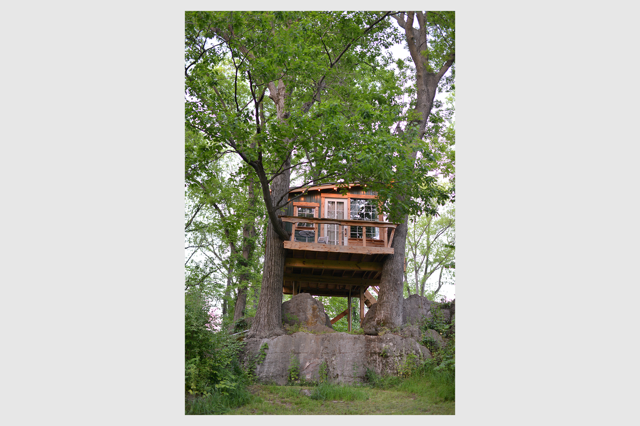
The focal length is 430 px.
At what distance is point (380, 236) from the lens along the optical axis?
11508 millimetres

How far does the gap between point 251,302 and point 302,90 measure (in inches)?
376

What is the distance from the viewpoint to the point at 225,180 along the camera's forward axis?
15.7 meters

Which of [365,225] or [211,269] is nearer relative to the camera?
[365,225]

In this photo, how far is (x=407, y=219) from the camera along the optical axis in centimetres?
1251

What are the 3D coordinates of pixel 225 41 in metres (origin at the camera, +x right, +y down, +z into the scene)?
(-1.49, -2.71, 6.83)

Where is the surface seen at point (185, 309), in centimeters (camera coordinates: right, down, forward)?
(-197, 142, 635)

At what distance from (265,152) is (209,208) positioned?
9055 mm

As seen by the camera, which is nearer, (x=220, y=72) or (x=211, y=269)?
(x=220, y=72)

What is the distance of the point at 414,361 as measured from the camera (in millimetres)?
8086

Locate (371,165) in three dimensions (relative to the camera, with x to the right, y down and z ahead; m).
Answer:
(0.81, -0.75, 6.82)

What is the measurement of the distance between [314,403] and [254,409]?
1.00 meters

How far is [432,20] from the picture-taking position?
8.59m

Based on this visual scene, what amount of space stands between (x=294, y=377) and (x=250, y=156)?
3.99 metres

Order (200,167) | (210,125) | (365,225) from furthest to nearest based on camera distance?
(365,225) → (200,167) → (210,125)

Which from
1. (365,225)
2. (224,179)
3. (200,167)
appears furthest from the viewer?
(224,179)

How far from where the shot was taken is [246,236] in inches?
574

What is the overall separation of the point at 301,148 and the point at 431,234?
1502 centimetres

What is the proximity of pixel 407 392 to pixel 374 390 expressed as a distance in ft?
1.91

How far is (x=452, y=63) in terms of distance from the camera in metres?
10.7

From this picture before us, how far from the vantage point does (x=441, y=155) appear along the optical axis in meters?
11.1

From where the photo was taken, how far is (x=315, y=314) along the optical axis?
30.9ft

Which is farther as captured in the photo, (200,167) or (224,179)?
(224,179)
